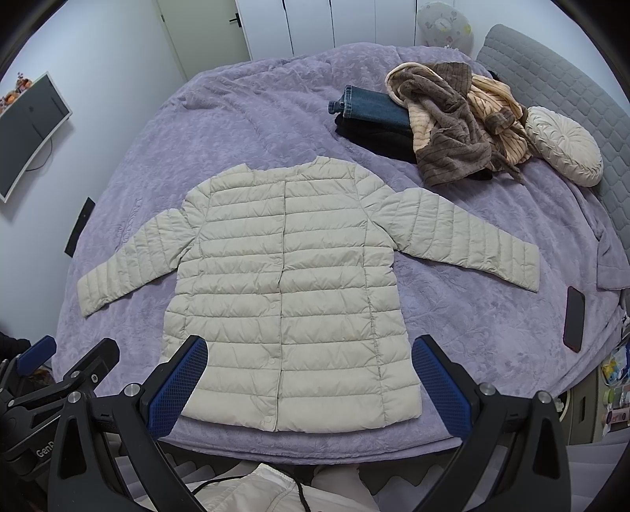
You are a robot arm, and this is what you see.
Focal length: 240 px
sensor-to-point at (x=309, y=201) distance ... 48.4 cm
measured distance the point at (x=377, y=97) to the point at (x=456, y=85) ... 24.7 cm
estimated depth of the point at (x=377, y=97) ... 57.1 cm
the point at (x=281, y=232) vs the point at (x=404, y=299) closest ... the point at (x=404, y=299)
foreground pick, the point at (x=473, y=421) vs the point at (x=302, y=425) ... the point at (x=473, y=421)
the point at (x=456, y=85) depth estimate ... 42.3 cm
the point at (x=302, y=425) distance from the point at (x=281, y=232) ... 33.6 cm
